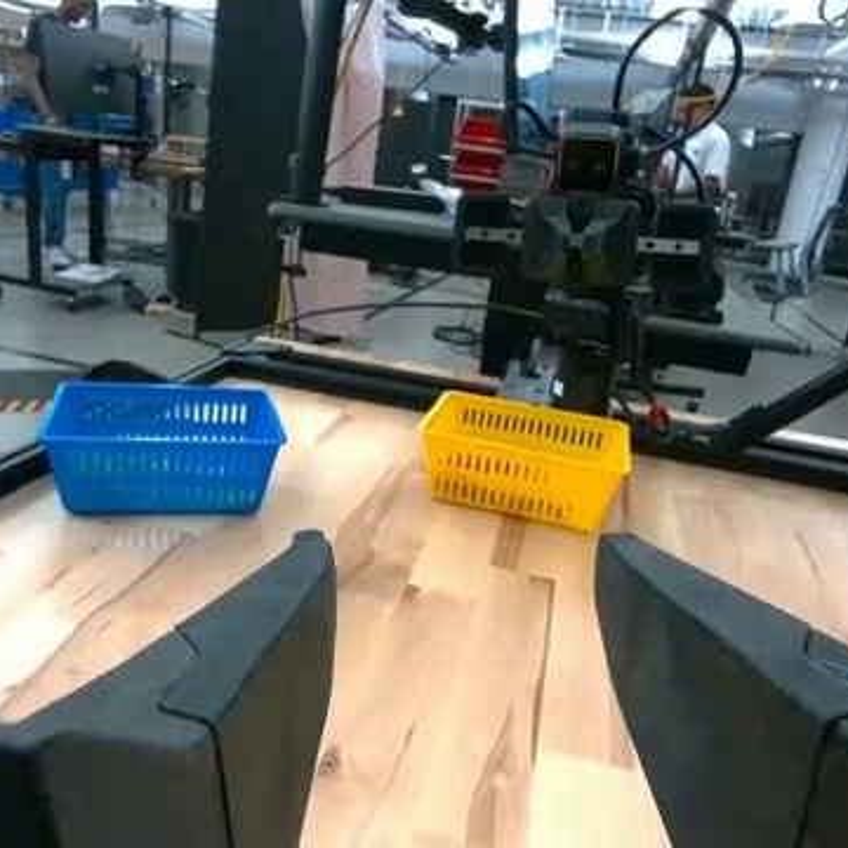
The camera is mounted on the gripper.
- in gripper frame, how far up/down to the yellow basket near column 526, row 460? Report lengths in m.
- Down 0.15 metres
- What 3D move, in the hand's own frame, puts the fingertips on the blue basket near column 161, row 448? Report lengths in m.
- Left 0.16 metres, down 0.12 metres and forward 0.35 metres
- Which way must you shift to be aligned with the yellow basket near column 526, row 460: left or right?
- Right
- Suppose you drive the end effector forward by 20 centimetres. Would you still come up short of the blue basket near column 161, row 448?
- Yes
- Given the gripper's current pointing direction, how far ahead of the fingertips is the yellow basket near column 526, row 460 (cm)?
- About 40 centimetres
